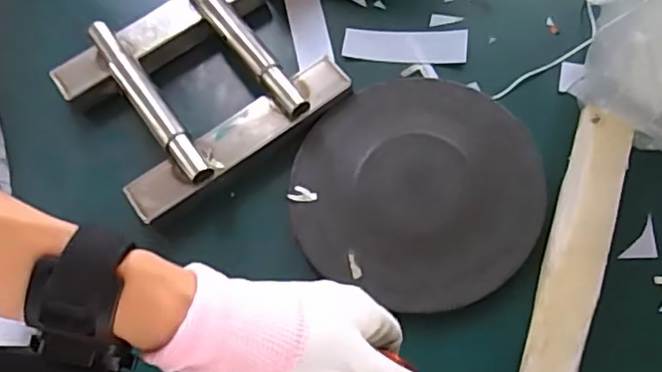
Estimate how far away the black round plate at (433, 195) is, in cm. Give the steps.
Opposite edges: (288, 195), (547, 195)
Physical span ≈ 20.4 cm
Span in the image = 547 − 288 = 259 px
Focal length ≈ 600 px
Distance = focal length × physical span ÷ span in the image = 600 × 20.4 ÷ 259 = 47.3 cm
